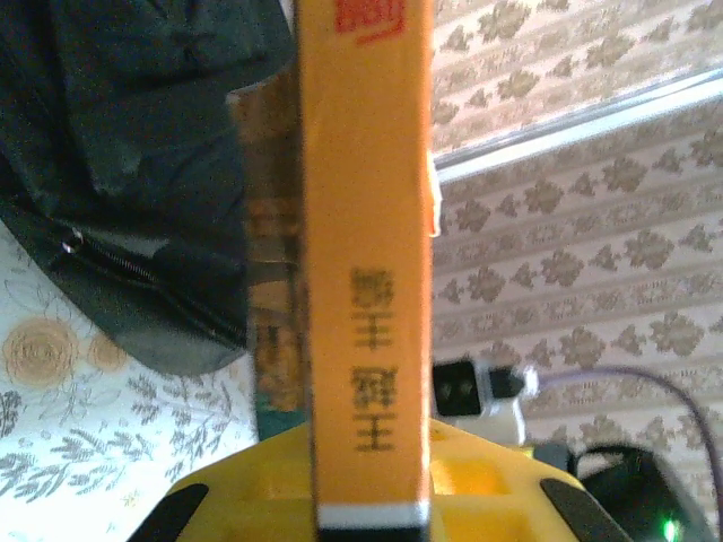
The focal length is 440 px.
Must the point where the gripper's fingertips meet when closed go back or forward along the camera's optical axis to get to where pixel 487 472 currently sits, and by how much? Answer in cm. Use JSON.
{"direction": "back", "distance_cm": 2.4}

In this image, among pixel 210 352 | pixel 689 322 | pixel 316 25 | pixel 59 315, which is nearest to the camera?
pixel 316 25

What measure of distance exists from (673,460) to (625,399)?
0.324ft

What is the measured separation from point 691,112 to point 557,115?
21.2 cm

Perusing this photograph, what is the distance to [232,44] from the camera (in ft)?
1.032

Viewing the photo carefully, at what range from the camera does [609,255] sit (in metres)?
0.743

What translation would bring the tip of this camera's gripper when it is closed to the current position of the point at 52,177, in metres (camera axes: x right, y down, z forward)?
(-0.165, -0.083, 0.133)

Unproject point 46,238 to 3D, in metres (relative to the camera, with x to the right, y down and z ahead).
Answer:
(-0.178, -0.018, 0.243)

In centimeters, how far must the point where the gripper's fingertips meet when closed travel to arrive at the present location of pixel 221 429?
31.2

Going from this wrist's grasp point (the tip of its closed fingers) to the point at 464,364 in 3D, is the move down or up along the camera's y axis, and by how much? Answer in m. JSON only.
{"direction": "down", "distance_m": 0.031}

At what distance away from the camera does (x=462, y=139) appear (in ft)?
2.792

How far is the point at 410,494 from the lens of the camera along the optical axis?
0.158ft

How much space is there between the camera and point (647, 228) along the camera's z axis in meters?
0.728

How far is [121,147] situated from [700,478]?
797 mm

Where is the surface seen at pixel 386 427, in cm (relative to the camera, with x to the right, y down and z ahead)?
(0.2, 1.7, 4.7)

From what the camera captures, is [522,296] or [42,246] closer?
[42,246]

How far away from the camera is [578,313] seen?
0.740 meters

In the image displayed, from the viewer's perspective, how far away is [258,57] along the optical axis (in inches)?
13.45

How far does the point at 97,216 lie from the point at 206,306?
0.251ft

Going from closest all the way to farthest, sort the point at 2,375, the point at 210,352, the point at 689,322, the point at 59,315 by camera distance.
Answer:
the point at 2,375 < the point at 59,315 < the point at 210,352 < the point at 689,322

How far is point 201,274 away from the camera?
0.855 feet

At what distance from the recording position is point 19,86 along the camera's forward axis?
21.7cm

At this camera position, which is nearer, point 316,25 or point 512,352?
point 316,25

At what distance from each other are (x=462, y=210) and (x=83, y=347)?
731 mm

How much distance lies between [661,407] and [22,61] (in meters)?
0.819

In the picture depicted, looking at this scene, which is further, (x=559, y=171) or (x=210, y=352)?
(x=559, y=171)

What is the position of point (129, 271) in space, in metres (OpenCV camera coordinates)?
(-0.139, 0.000, 0.257)
